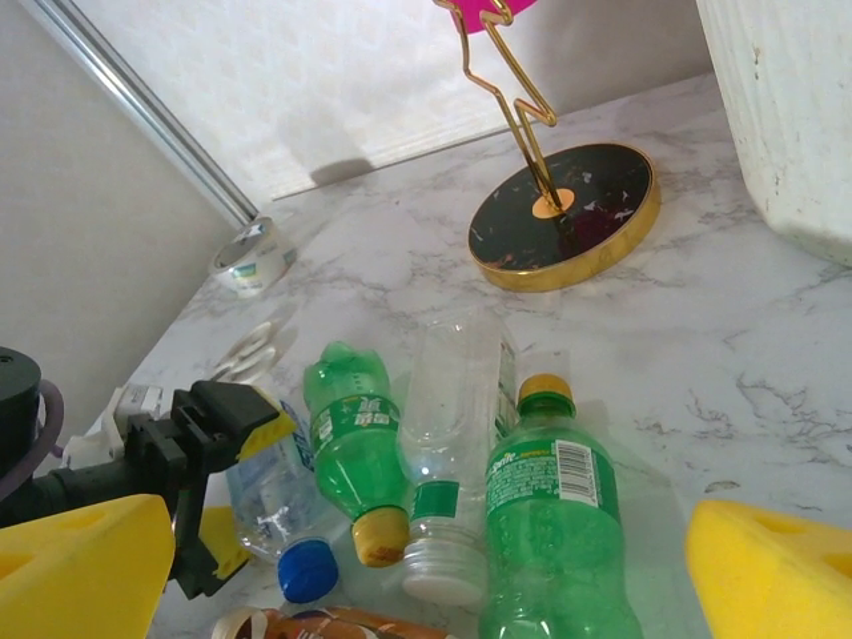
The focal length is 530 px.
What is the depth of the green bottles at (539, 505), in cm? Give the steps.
True span ≈ 5.8 cm
Endpoints: (485, 505), (619, 505)
Span in pixels = 619 - 485 = 134 px
Depth = focal length * true span / span in pixels = 530 * 5.8 / 134 = 22.9 cm
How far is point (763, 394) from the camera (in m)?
0.259
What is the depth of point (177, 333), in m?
0.693
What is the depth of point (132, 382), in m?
0.666
